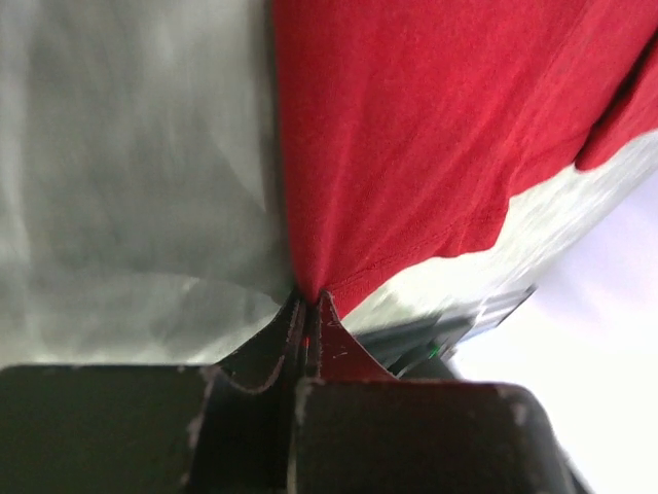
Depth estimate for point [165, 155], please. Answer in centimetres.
7.7 cm

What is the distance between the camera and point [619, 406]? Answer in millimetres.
457 mm

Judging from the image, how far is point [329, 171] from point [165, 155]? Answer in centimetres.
4.0 cm

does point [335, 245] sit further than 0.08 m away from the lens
yes

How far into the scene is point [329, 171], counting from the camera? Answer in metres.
0.101 m

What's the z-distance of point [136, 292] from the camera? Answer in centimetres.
10.0 cm

